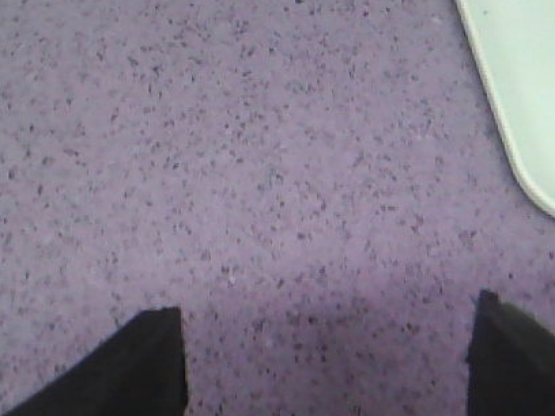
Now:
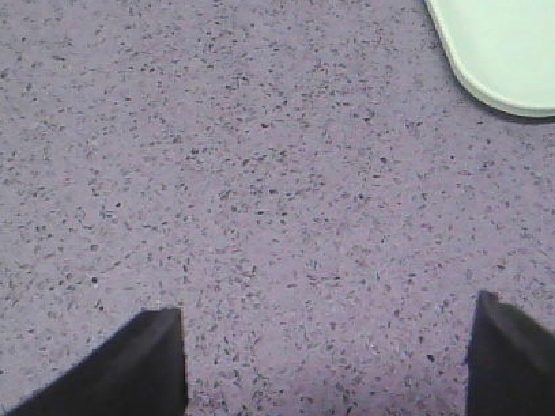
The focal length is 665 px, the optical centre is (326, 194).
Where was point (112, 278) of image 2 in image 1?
out of view
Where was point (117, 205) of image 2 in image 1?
hidden
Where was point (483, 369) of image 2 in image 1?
on the gripper
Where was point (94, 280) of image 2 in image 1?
out of view
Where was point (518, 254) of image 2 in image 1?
out of view
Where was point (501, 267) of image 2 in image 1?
out of view
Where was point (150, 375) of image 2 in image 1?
on the gripper
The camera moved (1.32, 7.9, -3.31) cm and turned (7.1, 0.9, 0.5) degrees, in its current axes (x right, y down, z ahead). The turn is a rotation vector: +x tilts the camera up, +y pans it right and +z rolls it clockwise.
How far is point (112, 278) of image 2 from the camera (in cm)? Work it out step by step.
Same point in image 1: out of view, so can't triangulate
Depth ~ 24.4 cm
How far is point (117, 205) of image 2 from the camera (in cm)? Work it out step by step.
Same point in image 1: hidden, so can't triangulate
Depth ~ 26.1 cm
